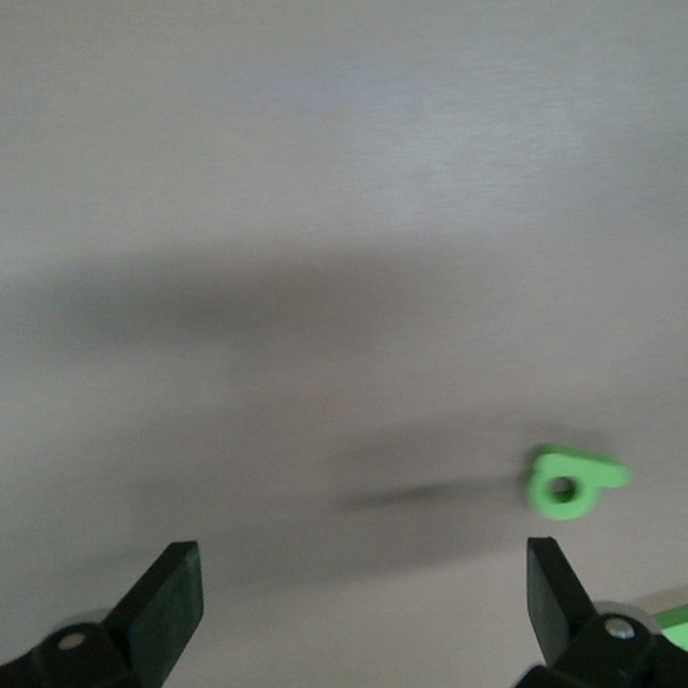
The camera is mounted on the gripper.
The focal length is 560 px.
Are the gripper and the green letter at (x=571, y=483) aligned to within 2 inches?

no

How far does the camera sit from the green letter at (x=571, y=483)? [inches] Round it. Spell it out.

eight inches

